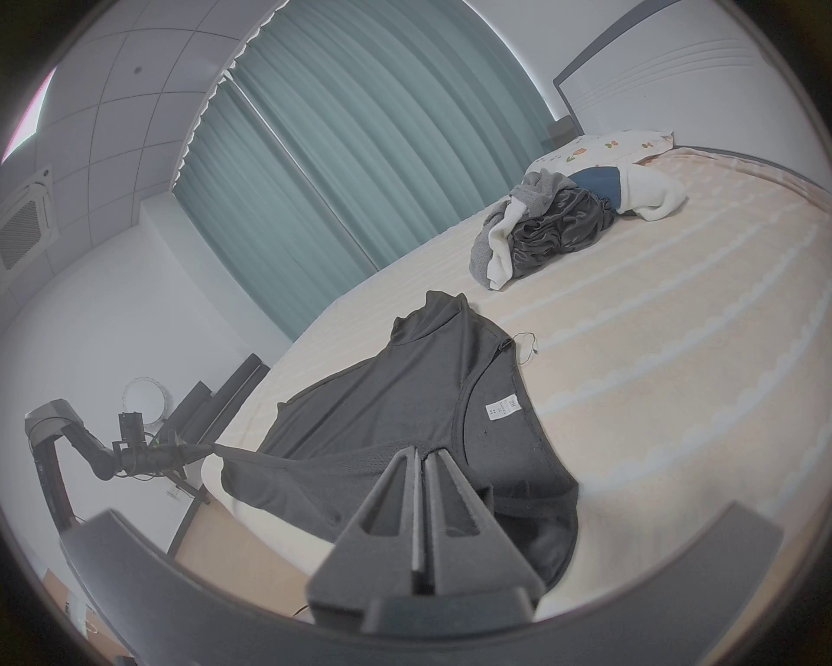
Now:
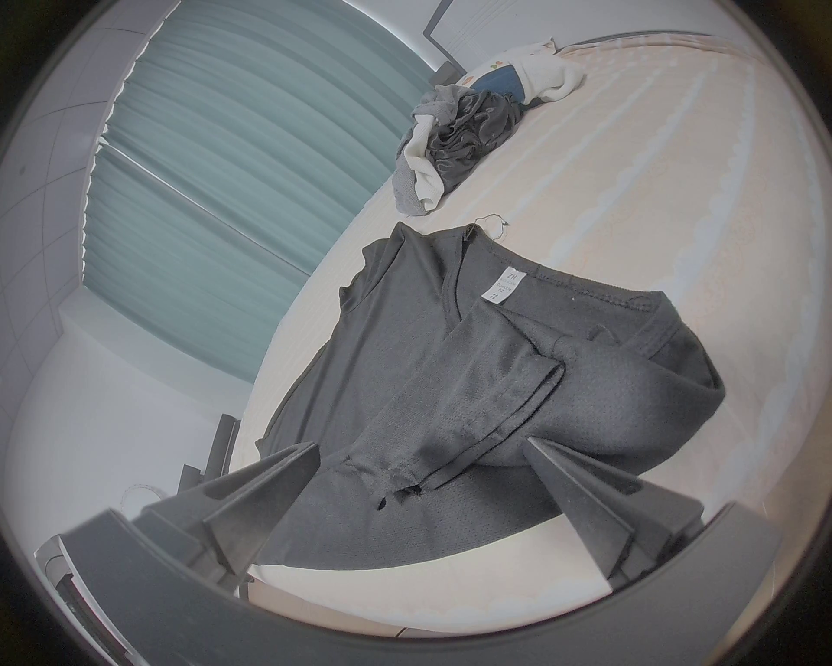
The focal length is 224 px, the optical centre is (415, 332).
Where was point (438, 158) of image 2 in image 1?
[517, 247]
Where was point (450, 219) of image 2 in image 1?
[503, 312]
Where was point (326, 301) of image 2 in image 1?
[382, 313]
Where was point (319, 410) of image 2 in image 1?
[342, 413]
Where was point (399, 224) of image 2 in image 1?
[461, 296]
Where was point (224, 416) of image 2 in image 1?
[253, 356]
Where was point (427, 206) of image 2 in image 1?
[492, 285]
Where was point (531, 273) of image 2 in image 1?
[524, 410]
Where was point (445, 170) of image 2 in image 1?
[518, 260]
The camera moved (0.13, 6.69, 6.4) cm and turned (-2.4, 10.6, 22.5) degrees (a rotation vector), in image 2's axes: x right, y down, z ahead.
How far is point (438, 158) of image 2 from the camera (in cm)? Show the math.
Match in image 1: (517, 247)
Lens distortion: too large to triangulate
Depth ≈ 28.9 cm
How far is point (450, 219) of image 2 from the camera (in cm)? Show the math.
Match in image 1: (503, 312)
Lens distortion: too large to triangulate
Depth ≈ 27.5 cm
